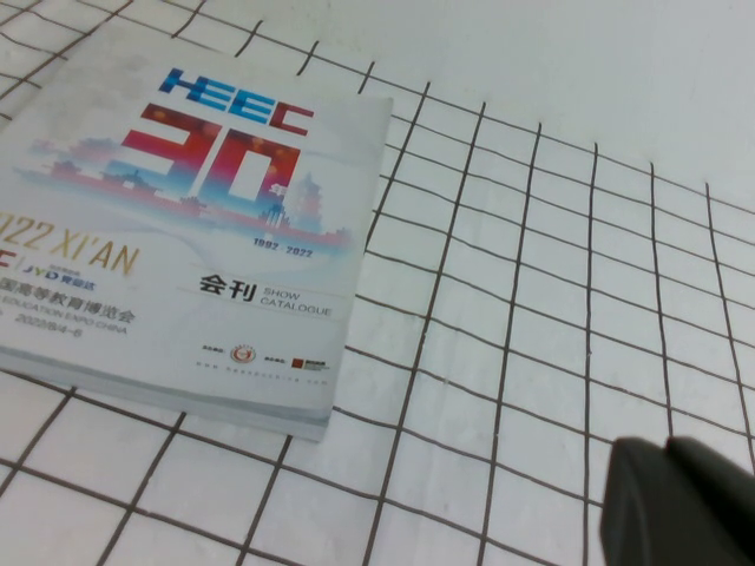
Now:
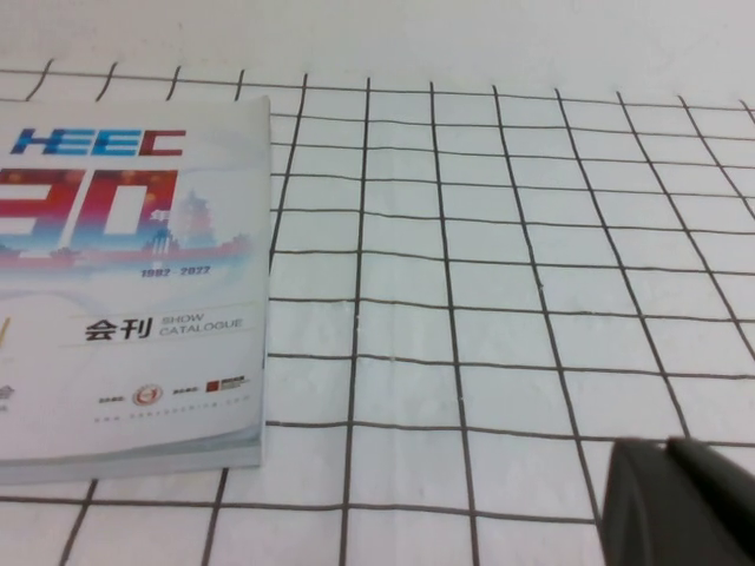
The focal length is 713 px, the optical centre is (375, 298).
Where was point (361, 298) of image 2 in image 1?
[431, 318]
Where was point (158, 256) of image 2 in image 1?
[270, 228]
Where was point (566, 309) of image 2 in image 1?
[606, 381]
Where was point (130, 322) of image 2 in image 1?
[238, 283]
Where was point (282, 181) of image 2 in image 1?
[386, 184]
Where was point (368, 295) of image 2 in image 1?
[438, 316]
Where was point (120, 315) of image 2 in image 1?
[231, 275]
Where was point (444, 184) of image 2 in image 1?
[527, 229]
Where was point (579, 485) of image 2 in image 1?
[577, 540]
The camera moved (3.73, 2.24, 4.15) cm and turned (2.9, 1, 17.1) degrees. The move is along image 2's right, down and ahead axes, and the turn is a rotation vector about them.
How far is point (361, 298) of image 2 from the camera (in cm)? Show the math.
Match in image 1: (431, 318)
Lens distortion: small
Corrected for the turn = (431, 318) rotated by (-2.9, -1, -17.1) degrees = (428, 338)
Parallax in x = 428 - 361 = 67 px
Pixels from centre = 428 - 375 = 53 px
Depth = (focal length · move right - pixels from centre · move ahead) / parallax = (713 · 3.73 - 53 · 4.15) / 67 = (2659.49 - 219.95) / 67 = 2439.54 / 67 = 36.4 cm
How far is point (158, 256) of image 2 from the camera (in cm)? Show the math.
Match in image 1: (270, 228)
Lens distortion: small
Corrected for the turn = (270, 228) rotated by (-2.9, -1, -17.1) degrees = (247, 299)
Parallax in x = 247 - 158 = 89 px
Pixels from centre = 247 - 375 = -128 px
Depth = (focal length · move right - pixels from centre · move ahead) / parallax = (713 · 3.73 - (-128) · 4.15) / 89 = (2659.49 - (-531.2)) / 89 = 3190.69 / 89 = 35.9 cm
